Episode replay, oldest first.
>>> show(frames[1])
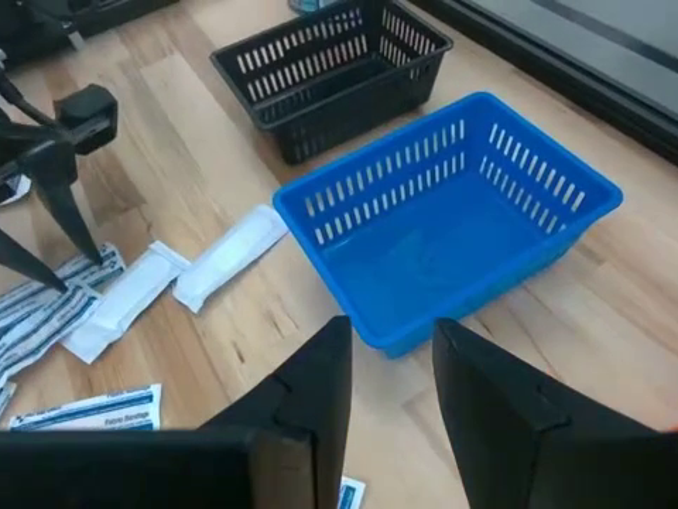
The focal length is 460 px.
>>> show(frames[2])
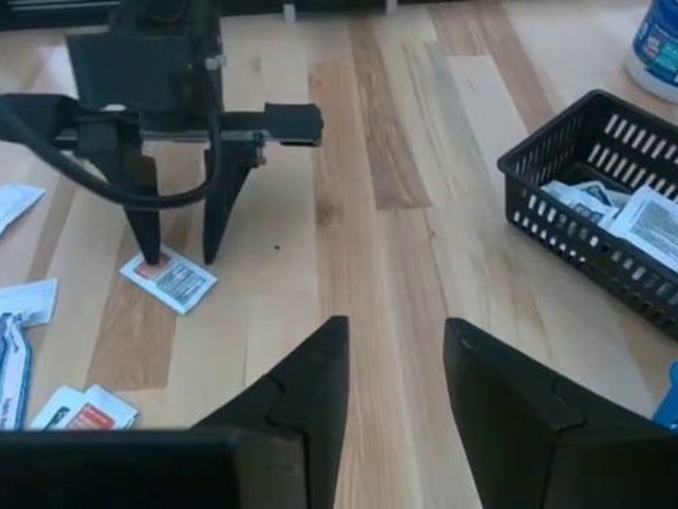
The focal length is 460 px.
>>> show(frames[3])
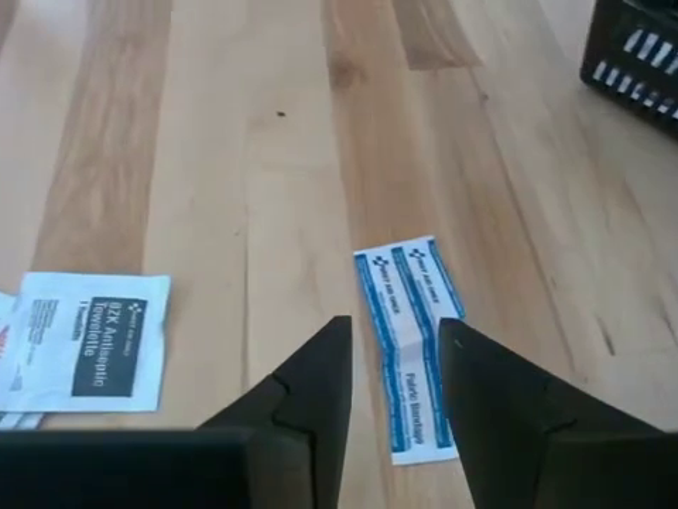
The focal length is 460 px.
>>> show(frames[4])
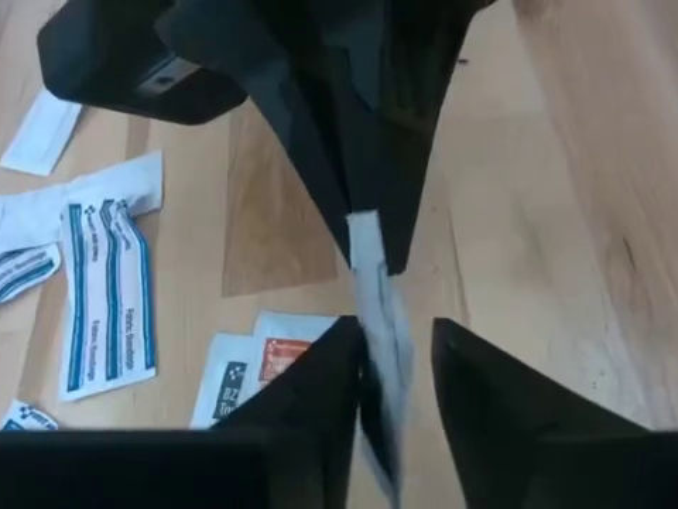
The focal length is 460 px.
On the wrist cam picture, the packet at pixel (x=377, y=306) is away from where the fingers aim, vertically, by 0.014 m up.
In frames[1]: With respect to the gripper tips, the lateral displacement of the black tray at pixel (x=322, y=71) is 0.038 m left.
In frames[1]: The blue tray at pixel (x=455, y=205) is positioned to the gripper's right.
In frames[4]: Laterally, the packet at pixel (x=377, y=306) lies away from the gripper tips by 0.006 m left.
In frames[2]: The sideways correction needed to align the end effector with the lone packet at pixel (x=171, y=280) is 0.126 m left.
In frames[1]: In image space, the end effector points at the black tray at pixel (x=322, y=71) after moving up.
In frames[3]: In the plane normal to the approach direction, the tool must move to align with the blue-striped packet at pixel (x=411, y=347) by 0.011 m right and 0.035 m down.
